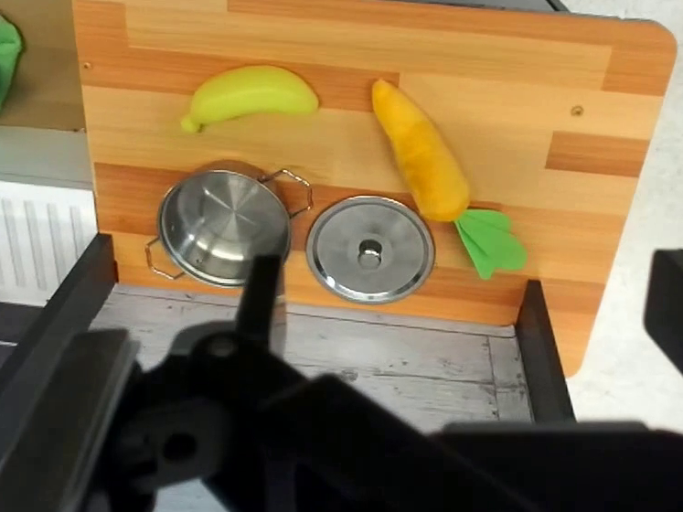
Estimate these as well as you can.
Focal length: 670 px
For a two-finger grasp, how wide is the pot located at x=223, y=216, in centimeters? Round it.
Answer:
10cm
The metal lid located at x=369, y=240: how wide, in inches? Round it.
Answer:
4in
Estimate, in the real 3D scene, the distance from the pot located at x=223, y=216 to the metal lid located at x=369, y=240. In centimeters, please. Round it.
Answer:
11cm
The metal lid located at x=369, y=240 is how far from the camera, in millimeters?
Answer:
510mm
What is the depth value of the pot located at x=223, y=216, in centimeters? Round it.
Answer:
51cm
